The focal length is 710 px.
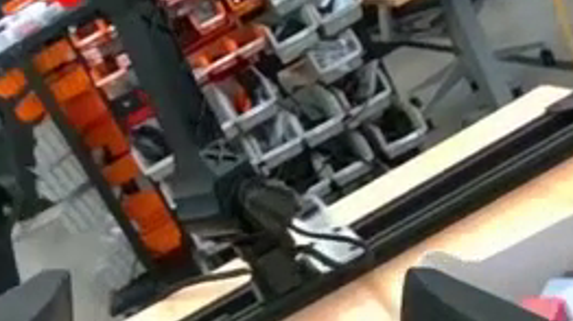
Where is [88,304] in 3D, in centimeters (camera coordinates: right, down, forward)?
(-93.4, 67.9, 319.1)

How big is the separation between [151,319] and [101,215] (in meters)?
2.079

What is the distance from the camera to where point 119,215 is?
2.763m

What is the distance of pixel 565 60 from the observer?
3.267 meters

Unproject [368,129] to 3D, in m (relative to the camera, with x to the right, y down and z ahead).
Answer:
(0.257, -0.100, 2.417)

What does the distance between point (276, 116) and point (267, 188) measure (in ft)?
5.462

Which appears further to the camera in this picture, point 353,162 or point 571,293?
point 353,162

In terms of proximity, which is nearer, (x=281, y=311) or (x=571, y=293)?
(x=571, y=293)

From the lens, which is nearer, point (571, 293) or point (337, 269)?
point (571, 293)

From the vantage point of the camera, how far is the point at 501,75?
284.7 centimetres

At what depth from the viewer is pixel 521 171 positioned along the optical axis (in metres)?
0.717

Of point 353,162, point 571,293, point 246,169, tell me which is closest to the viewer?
point 571,293

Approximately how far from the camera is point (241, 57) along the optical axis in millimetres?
2280

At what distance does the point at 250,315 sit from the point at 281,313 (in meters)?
0.030

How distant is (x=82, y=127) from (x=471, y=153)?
2.060 m

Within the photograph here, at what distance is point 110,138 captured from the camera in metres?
2.630

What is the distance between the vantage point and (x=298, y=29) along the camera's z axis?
2.277 metres

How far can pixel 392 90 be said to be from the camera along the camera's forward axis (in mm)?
2435

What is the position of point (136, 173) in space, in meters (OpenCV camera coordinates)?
(-0.599, 0.052, 2.730)

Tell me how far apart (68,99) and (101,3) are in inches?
80.27

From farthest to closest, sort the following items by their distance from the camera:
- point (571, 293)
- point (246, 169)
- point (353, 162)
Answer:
point (353, 162) → point (246, 169) → point (571, 293)

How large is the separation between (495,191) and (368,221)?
12.5cm

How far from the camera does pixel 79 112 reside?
2577mm
